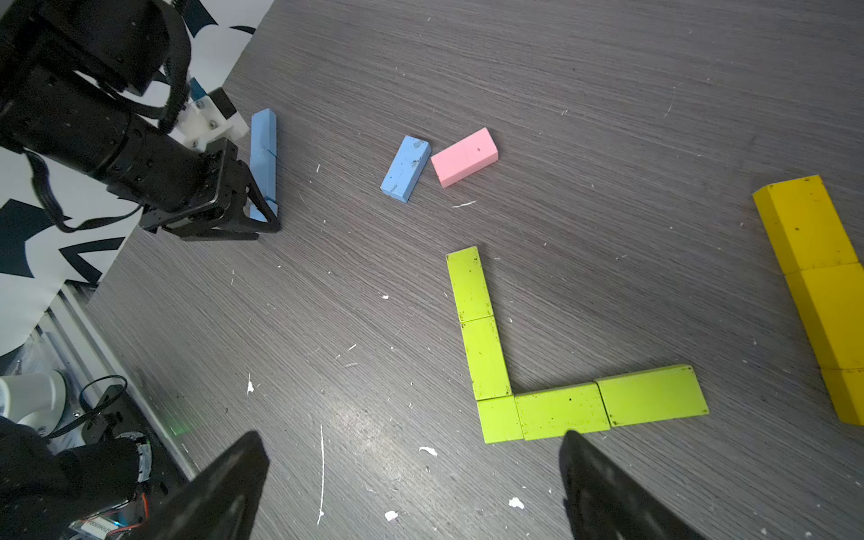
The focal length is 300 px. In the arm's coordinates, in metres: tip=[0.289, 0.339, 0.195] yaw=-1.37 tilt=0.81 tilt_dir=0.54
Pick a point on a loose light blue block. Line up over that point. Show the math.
Loose light blue block: at (407, 168)
Where the gripper would land: (485, 398)
Gap right in the picture ≈ -0.070 m
Gap up in the picture ≈ 0.205 m
Picture right, in the arm's axes = (cos(yaw), sin(yaw)) = (cos(-1.37), sin(-1.37)) = (0.199, -0.980)
Picture up, in the arm's axes = (-sin(yaw), cos(yaw)) = (0.980, 0.199)
Move = gap right × picture right + gap up × picture up = -0.070 × (0.199, -0.980) + 0.205 × (0.980, 0.199) = (0.187, 0.109) m
New position = tip + move = (0.289, 0.339) + (0.187, 0.109) = (0.476, 0.448) m
Length of the move = √(0.187² + 0.109²) = 0.216 m
Lined up before the move (within 0.02 m)? 0.216 ≥ 0.02, so no
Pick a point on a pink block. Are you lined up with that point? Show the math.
Pink block: at (463, 157)
Where the gripper would land: (485, 398)
Gap right in the picture ≈ -0.010 m
Gap up in the picture ≈ 0.204 m
Picture right, in the arm's axes = (cos(yaw), sin(yaw)) = (cos(-1.37), sin(-1.37)) = (0.199, -0.980)
Picture up, in the arm's axes = (-sin(yaw), cos(yaw)) = (0.980, 0.199)
Move = gap right × picture right + gap up × picture up = -0.010 × (0.199, -0.980) + 0.204 × (0.980, 0.199) = (0.198, 0.050) m
New position = tip + move = (0.289, 0.339) + (0.198, 0.050) = (0.487, 0.389) m
Length of the move = √(0.198² + 0.050²) = 0.204 m
Lined up (within 0.02 m)? 0.204 ≥ 0.02, so no
